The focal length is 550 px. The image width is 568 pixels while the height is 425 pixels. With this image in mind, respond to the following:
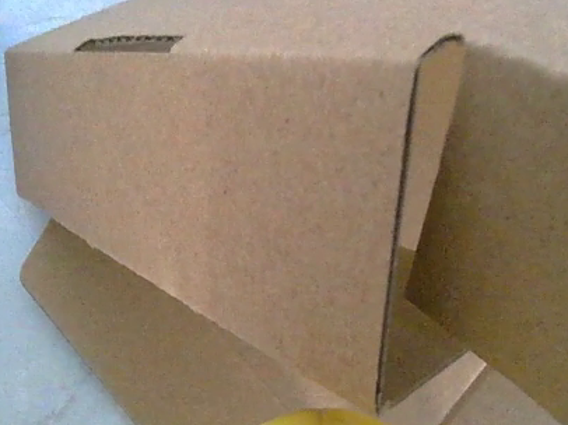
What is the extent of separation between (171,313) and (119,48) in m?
0.092

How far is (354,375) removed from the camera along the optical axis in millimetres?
64

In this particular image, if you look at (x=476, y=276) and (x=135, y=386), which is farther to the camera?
(x=135, y=386)

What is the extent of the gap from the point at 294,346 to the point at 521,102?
1.61 inches

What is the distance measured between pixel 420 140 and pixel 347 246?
1.4cm

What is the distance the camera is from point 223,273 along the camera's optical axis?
0.082m

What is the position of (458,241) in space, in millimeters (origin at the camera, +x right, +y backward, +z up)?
(20, -61, -3)

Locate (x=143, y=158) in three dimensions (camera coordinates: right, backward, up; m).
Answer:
(-0.023, -0.093, 0.009)

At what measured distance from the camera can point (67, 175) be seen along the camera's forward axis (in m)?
0.126

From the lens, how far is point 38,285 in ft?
0.526

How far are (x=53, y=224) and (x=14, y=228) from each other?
1.2cm

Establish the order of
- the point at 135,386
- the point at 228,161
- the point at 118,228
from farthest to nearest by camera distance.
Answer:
the point at 135,386, the point at 118,228, the point at 228,161

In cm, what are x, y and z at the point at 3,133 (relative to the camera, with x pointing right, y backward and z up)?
(-8.8, -17.9, 2.5)

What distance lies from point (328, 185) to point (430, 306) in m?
0.021

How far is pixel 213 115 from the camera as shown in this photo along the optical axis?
0.244 feet

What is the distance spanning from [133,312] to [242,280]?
0.097 meters

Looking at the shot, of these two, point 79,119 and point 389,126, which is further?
point 79,119

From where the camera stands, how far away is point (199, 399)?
0.158 meters

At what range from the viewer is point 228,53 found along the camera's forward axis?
0.070 metres

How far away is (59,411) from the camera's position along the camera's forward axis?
0.150m

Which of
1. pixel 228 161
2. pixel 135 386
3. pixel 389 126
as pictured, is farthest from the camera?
pixel 135 386

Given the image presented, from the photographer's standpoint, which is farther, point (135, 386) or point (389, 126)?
point (135, 386)

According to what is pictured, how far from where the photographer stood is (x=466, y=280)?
61mm
